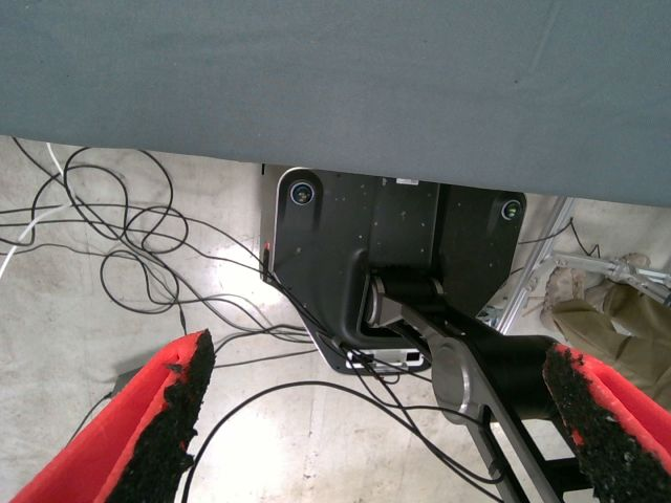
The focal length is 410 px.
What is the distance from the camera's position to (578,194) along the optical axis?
1.010ft

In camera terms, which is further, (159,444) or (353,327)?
(353,327)

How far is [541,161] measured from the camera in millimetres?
288

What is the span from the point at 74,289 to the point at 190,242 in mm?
394

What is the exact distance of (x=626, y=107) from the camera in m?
0.283

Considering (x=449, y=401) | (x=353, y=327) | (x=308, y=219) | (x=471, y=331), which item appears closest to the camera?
(x=449, y=401)

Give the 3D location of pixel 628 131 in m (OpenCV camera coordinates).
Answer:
(0.206, -0.090, 0.292)

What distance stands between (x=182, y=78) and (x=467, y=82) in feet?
0.547

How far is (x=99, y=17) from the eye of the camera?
0.652 feet

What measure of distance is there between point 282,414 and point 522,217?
121.8 centimetres

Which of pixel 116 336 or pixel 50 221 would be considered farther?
pixel 116 336

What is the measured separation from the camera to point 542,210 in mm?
1438

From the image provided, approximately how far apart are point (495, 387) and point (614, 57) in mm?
391

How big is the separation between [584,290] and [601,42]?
162.1cm

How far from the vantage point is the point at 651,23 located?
0.261 meters

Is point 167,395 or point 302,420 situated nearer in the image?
point 167,395

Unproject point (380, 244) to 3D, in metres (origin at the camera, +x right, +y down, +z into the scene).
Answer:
(0.096, -0.031, 1.047)

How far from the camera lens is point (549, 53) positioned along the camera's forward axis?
0.837ft

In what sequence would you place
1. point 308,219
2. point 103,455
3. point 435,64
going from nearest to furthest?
point 103,455
point 435,64
point 308,219

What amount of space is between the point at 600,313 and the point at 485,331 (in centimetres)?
104.9

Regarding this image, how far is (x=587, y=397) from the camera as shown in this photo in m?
0.081

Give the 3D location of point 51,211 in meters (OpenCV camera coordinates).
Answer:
(-0.789, -0.124, 1.100)

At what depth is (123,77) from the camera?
21.1cm
